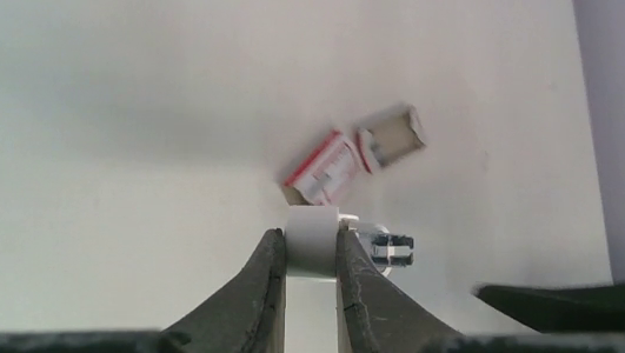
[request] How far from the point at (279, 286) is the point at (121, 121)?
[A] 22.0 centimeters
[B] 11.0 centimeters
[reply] [A]
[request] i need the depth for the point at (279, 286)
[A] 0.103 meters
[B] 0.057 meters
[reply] [A]
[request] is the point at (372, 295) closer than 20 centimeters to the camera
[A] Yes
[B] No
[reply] [A]
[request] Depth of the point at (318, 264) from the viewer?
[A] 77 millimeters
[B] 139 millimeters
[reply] [B]
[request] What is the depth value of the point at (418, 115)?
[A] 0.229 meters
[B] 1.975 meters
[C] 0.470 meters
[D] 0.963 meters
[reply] [C]
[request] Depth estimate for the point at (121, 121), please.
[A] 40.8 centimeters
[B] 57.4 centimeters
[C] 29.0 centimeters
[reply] [C]
